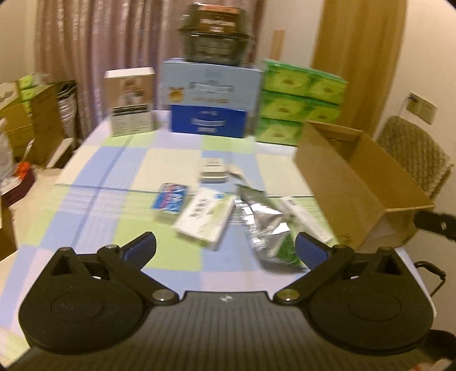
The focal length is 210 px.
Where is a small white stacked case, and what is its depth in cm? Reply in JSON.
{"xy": [212, 171], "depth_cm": 44.7}
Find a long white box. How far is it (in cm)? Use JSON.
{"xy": [306, 218], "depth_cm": 35.6}
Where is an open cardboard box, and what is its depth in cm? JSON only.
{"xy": [362, 182], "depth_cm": 30.4}
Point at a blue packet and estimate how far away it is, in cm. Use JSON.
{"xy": [170, 198], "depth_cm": 36.5}
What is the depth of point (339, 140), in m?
0.542
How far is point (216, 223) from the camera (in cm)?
34.2
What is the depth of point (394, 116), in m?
0.731
